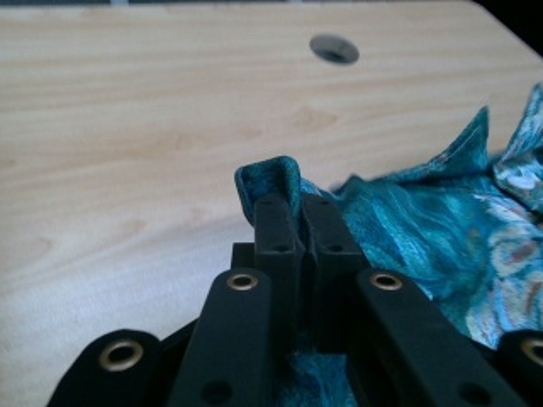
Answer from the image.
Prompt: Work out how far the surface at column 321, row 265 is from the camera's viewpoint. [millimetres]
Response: 76 millimetres

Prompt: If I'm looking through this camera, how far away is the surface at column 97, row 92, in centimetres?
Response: 26.6 centimetres

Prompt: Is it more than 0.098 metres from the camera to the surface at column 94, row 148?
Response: Yep

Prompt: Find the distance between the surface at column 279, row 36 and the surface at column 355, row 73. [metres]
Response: 0.082 metres

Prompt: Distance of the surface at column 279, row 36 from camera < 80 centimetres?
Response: Yep

